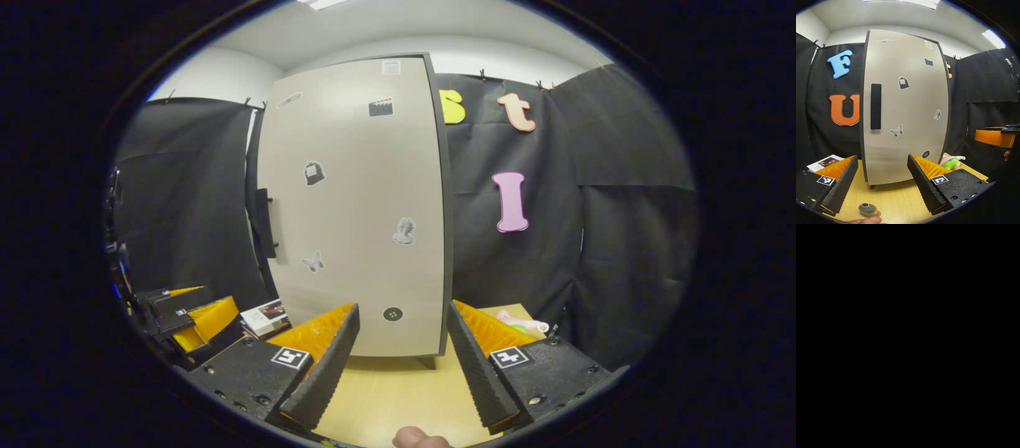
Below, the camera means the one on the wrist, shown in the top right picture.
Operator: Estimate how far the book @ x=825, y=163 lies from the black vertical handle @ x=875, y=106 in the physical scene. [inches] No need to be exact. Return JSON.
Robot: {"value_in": 21}
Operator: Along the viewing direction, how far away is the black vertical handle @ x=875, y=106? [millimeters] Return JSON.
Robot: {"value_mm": 301}
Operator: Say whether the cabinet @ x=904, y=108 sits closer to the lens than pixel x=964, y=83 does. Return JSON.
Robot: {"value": true}
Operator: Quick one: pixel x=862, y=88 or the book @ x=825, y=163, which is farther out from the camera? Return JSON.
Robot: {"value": "book @ x=825, y=163"}
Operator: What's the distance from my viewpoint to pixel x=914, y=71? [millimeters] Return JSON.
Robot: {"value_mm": 352}
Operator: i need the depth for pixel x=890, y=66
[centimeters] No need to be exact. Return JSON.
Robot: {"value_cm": 32}
